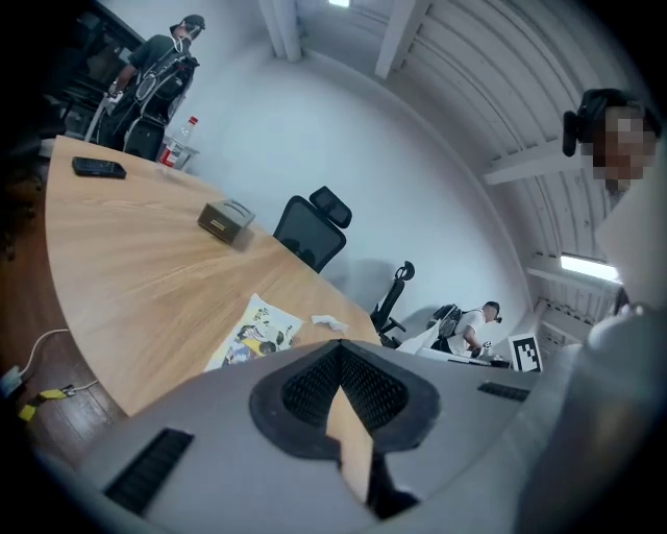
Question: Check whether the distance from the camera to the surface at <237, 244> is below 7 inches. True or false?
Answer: False.

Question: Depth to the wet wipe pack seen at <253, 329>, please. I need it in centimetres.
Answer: Approximately 20.5 centimetres.

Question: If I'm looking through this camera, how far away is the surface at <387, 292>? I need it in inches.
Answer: Approximately 66.0 inches.

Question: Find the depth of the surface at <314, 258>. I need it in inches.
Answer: Approximately 44.6 inches.

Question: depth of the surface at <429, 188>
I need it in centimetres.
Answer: Approximately 143.4 centimetres.

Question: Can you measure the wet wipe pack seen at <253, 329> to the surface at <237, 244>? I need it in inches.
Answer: Approximately 13.1 inches.

